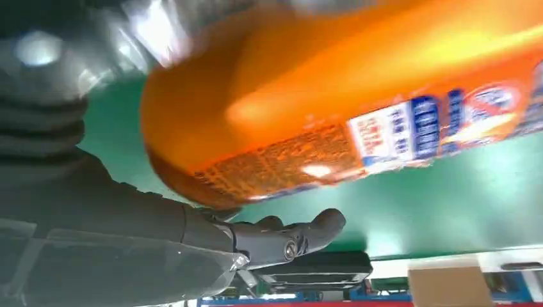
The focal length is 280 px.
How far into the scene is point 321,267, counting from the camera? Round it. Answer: 61 cm, roughly.
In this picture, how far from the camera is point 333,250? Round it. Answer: It's about 61 cm away.
